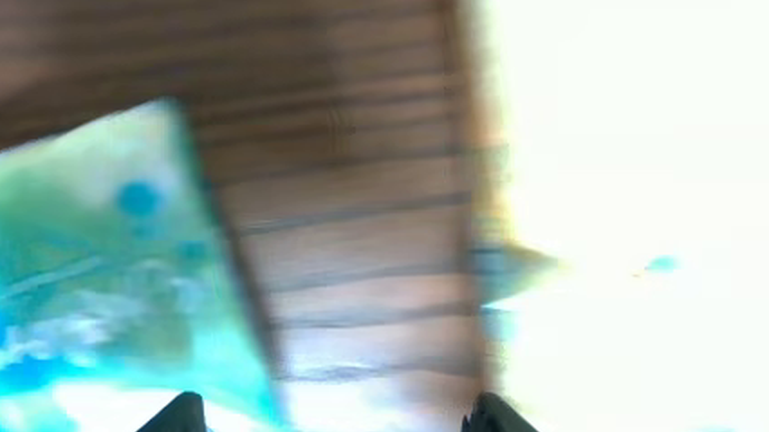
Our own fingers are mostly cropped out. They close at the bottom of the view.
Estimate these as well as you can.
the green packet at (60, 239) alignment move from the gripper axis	46 mm left, 25 mm up
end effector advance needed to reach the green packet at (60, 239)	18 mm
